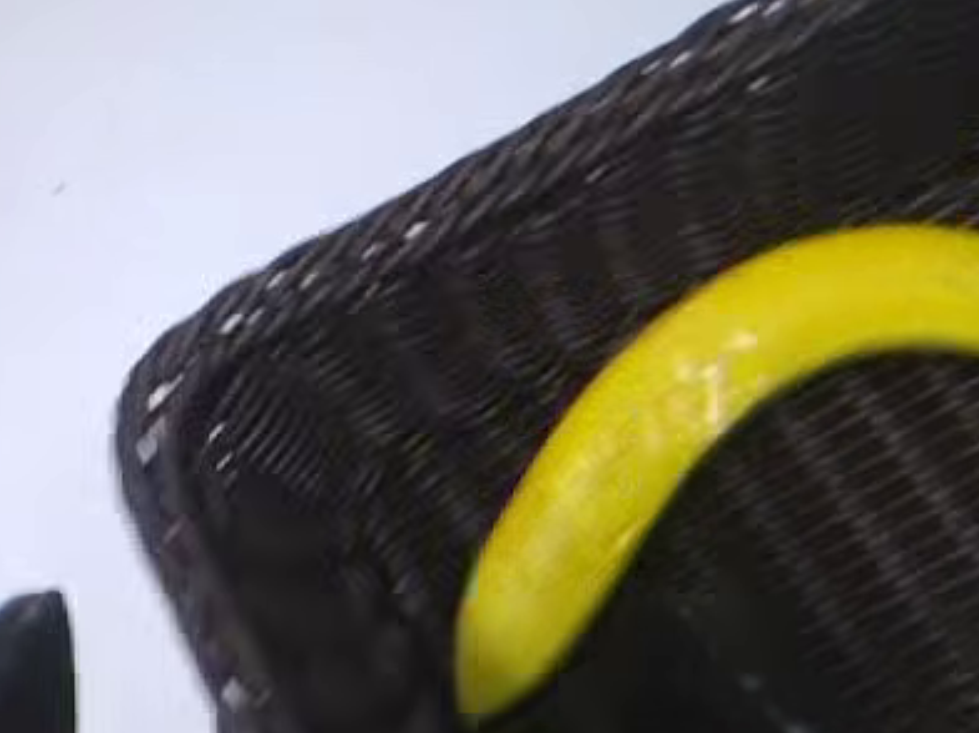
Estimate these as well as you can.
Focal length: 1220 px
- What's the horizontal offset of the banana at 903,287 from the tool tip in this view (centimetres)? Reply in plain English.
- Around 14.3 cm to the right.
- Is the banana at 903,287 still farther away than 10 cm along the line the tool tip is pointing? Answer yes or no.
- yes
